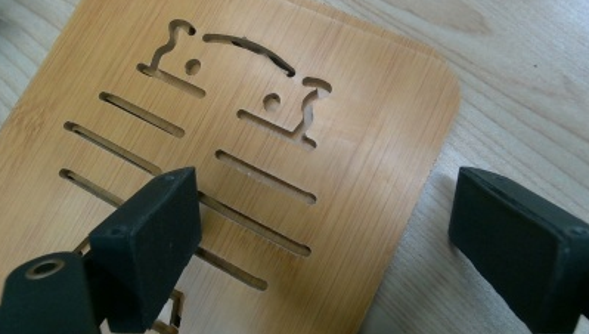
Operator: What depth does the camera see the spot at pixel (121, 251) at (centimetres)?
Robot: 5.9 cm
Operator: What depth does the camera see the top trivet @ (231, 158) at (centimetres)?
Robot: 10.5 cm
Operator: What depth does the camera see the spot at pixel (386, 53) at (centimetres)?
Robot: 10.4 cm
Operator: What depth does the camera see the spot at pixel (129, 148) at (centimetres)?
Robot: 10.9 cm
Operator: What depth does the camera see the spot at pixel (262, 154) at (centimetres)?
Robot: 10.3 cm
